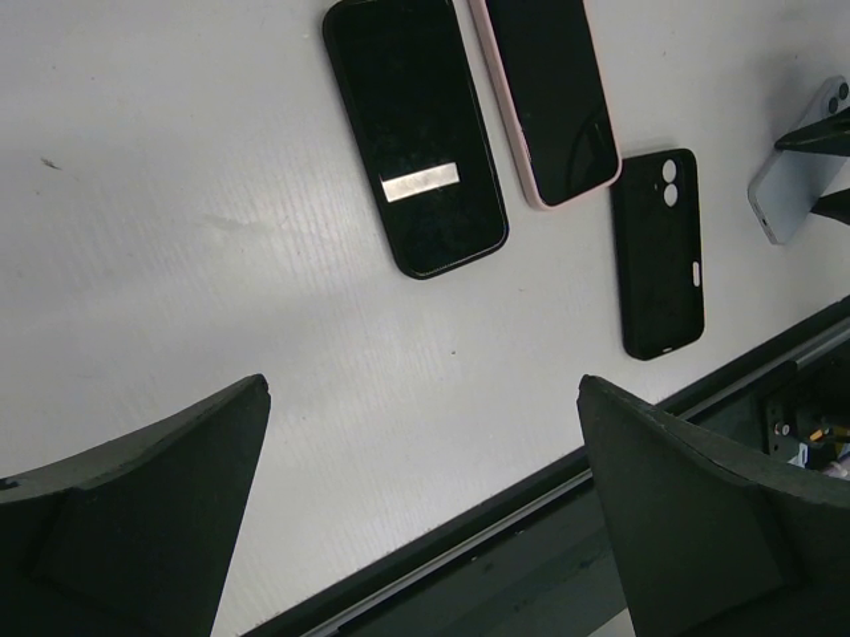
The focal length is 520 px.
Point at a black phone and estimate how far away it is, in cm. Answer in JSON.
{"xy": [396, 52], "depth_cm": 27.5}
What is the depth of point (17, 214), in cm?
22.6
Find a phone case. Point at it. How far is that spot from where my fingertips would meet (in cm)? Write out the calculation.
Where the fingertips would meet: pixel (422, 386), depth ~ 14.9 cm
Phone case: pixel (656, 232), depth ~ 38.7 cm
Forward = object depth - fingertip depth = 38.7 - 14.9 = 23.8 cm
Right of the fingertips ~ 17.2 cm
Down from the fingertips ~ -8.7 cm
Total distance = sqrt(forward**2 + right**2 + down**2) = sqrt(23.8**2 + 17.2**2 + (-8.7)**2) = 30.6 cm
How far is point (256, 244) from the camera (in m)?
0.27
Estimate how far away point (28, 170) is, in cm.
22.5
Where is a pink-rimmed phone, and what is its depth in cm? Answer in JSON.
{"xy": [535, 40], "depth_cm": 30.8}
